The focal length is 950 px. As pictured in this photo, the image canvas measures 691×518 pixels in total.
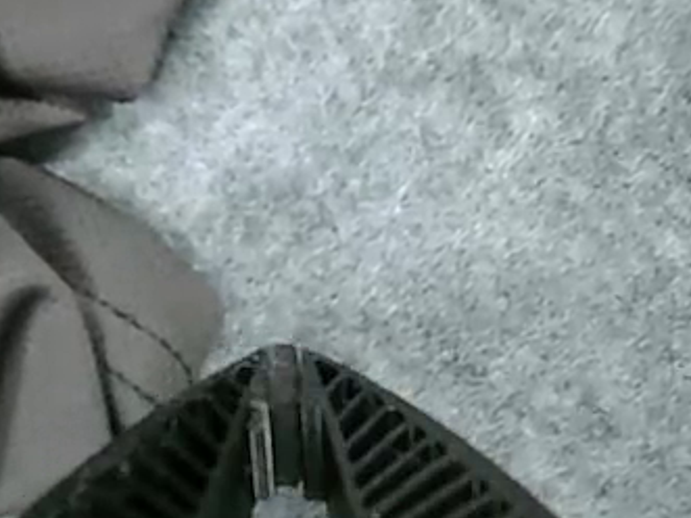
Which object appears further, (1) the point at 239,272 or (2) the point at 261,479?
(1) the point at 239,272

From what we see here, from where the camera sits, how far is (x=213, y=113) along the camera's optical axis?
0.497ft

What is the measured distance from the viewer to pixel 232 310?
6.20 inches

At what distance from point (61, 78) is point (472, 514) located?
0.080 meters

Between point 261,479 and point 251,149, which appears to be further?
point 251,149

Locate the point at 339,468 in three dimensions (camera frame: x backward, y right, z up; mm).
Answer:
(-106, -1, -23)

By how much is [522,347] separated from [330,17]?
2.67 inches

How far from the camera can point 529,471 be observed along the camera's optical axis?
0.583 feet

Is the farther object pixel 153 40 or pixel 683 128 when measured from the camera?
pixel 683 128

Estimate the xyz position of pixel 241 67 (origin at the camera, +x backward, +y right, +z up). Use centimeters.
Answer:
(-15.1, -1.7, 3.1)

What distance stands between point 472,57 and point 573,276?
0.044 meters

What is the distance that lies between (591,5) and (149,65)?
7.8cm

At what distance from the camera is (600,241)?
172 millimetres

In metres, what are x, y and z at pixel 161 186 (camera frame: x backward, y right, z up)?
(-0.152, -0.030, 0.012)

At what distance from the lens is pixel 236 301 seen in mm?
158

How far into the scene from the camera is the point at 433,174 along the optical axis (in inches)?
6.38

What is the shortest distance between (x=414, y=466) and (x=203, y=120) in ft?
0.234

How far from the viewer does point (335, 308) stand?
16.3 cm

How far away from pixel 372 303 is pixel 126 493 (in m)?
0.072

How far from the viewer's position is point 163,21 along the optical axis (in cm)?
13.2

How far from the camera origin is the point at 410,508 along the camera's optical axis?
0.100 m
